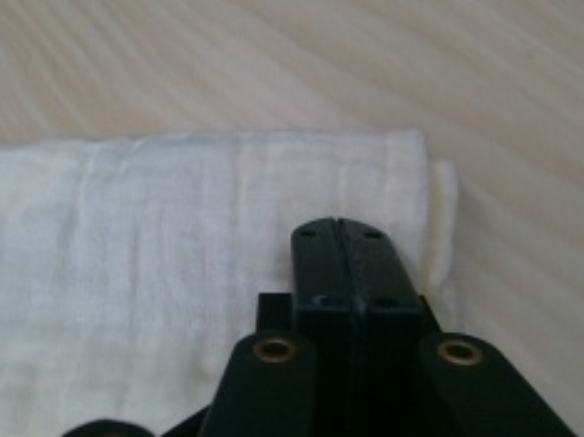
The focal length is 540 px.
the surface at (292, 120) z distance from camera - 14.0cm
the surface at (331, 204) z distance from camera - 10.0cm
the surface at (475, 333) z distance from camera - 11.5cm
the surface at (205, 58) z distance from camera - 15.1cm
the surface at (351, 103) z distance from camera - 14.2cm
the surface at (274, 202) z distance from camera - 10.0cm
